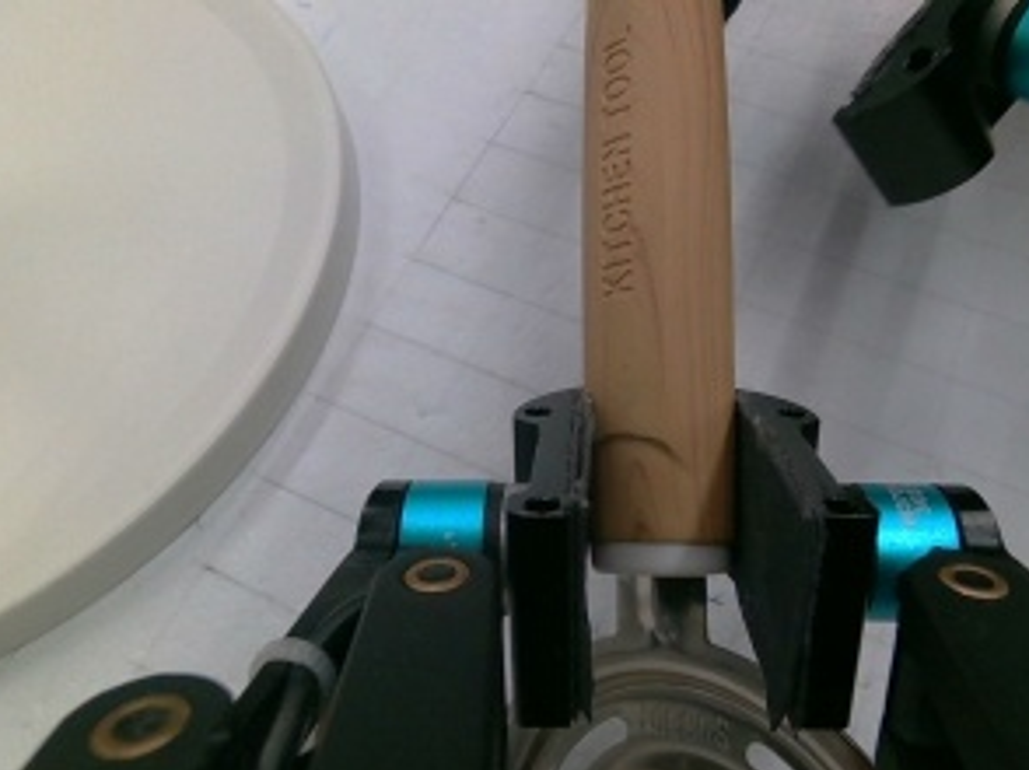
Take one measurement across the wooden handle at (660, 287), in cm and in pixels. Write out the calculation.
Actual size ≈ 1.8 cm
Endpoints: (586, 287), (729, 287)
Apparent size = 729 − 586 = 143 px
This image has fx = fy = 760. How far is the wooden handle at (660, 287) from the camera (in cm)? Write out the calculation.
Distance from the camera = focal length × actual size ÷ apparent size = 760 × 1.8 ÷ 143 = 9.6 cm
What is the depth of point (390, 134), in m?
0.19
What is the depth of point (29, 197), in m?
0.17
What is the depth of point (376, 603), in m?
0.06
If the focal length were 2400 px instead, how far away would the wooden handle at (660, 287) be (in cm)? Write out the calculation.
Distance from the camera = focal length × actual size ÷ apparent size = 2400 × 1.8 ÷ 143 = 30.2 cm
